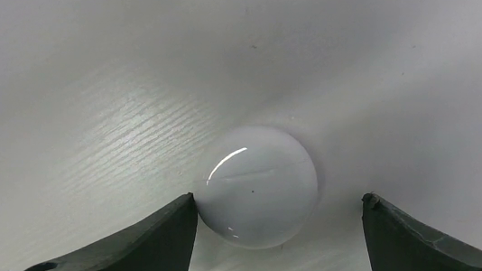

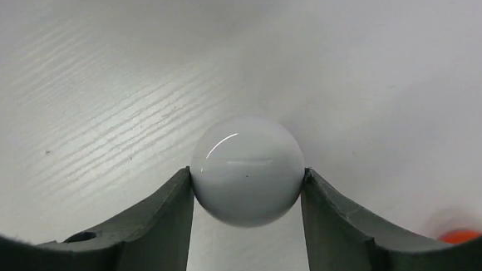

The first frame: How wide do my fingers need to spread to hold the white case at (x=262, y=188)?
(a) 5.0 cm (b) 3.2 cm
(a) 5.0 cm
